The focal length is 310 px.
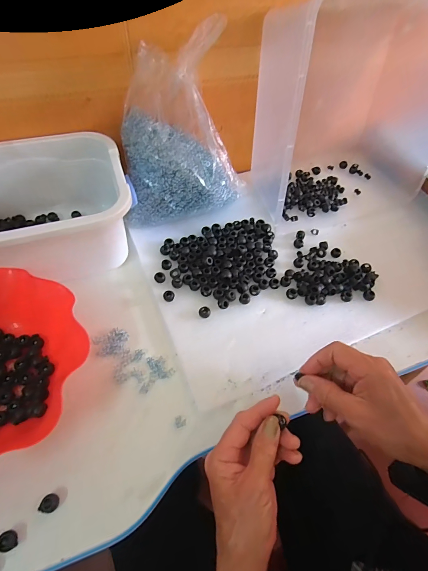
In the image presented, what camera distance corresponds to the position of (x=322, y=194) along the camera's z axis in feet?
1.813

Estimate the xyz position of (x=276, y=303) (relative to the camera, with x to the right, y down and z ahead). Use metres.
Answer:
(0.087, 0.026, 0.426)

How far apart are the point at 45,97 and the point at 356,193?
0.524m

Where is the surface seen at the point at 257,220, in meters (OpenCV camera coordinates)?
(0.073, -0.110, 0.513)

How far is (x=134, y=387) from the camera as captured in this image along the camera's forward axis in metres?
0.360

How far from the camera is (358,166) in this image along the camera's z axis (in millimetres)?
621

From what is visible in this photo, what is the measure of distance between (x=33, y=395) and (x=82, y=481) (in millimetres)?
105

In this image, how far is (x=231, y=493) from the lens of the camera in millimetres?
267

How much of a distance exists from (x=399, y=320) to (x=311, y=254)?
0.509 feet

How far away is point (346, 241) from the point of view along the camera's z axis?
1.635 feet

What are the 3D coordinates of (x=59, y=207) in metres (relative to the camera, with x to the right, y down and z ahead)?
(-0.257, -0.130, 0.506)

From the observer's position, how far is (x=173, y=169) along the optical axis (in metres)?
0.440

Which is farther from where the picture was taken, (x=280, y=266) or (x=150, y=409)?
(x=280, y=266)

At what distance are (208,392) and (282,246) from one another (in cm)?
25.3

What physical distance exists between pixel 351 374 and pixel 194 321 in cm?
19.8

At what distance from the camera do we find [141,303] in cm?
43.0

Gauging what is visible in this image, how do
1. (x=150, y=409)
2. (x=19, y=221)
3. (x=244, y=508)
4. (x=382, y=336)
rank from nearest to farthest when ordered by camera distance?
(x=244, y=508) → (x=150, y=409) → (x=382, y=336) → (x=19, y=221)

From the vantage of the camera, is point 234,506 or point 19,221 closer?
point 234,506

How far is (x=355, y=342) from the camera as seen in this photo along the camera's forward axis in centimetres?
41.4

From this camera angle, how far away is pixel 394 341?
0.419 meters

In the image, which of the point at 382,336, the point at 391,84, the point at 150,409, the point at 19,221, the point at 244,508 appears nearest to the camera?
the point at 244,508

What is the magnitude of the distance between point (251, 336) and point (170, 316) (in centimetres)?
11.1

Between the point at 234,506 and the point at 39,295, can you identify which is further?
the point at 39,295
